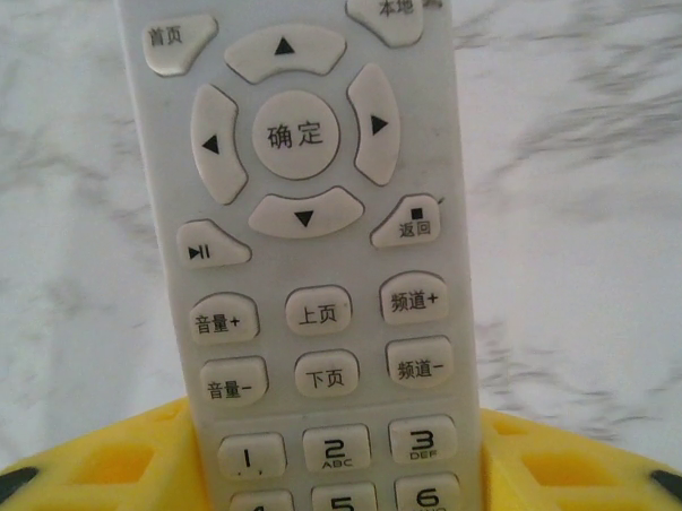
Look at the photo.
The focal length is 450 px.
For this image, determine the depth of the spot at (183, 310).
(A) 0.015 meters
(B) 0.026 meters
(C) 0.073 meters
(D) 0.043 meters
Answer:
(C) 0.073 meters
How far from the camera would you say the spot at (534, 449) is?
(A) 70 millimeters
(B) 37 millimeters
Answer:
(A) 70 millimeters
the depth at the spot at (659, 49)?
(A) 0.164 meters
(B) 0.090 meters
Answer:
(A) 0.164 meters
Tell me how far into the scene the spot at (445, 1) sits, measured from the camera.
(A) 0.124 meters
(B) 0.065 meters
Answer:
(B) 0.065 meters
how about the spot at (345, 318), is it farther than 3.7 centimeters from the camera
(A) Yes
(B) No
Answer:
(A) Yes
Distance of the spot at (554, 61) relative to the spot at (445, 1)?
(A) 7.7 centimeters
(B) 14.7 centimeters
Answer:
(B) 14.7 centimeters
